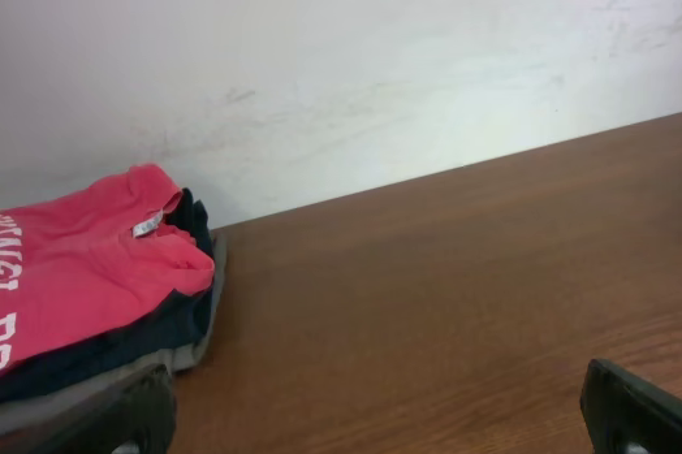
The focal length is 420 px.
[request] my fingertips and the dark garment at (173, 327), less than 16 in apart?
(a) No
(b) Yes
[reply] (b) Yes
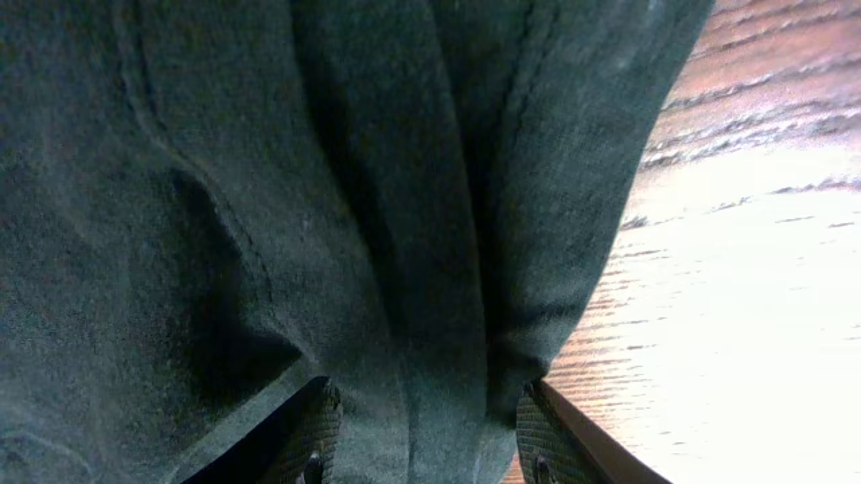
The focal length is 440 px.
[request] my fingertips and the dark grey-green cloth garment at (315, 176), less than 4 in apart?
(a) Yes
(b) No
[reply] (a) Yes
